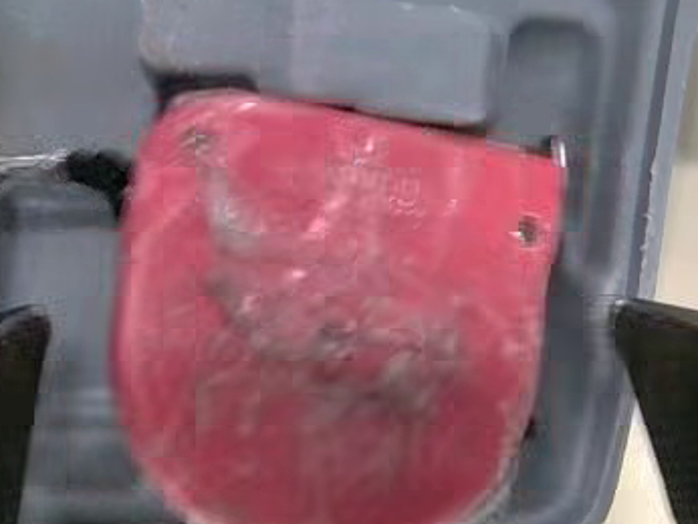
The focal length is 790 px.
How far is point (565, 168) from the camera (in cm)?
11.4
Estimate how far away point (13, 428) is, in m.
0.09
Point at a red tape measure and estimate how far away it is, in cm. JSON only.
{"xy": [331, 313], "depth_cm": 9.6}
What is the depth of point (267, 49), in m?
0.11
